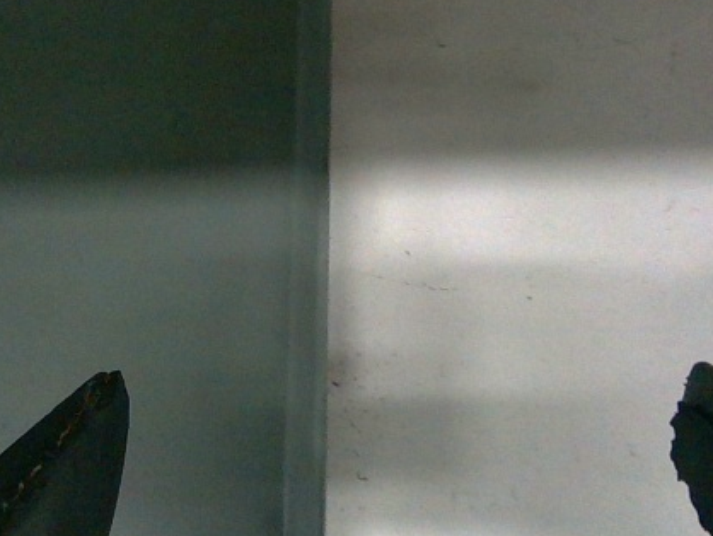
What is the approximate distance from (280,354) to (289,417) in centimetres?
1.4

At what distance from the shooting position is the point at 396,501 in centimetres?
14.6

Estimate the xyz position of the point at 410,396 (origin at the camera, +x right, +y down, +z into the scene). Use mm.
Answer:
(12, 28, 150)

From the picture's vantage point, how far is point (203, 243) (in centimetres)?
16.2

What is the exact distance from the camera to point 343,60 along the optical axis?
169mm

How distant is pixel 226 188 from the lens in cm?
16.3

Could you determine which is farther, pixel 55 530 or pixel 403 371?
pixel 403 371

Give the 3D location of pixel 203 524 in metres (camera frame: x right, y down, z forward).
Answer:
(-0.033, 0.055, 0.148)

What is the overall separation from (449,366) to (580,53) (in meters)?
0.09

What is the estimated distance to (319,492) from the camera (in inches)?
5.88

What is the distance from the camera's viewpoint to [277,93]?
156 mm

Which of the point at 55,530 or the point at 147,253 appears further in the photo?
the point at 147,253

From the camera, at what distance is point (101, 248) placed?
16.3 centimetres

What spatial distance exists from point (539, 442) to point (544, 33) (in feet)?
0.33

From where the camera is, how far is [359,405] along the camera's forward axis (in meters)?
0.15

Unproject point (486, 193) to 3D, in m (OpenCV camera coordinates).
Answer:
(0.031, -0.018, 0.162)

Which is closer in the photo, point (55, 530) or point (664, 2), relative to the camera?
point (55, 530)

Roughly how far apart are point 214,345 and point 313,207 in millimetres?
39

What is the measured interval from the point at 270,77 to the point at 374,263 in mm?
50

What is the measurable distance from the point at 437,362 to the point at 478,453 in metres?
0.02

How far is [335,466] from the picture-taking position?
0.491 feet
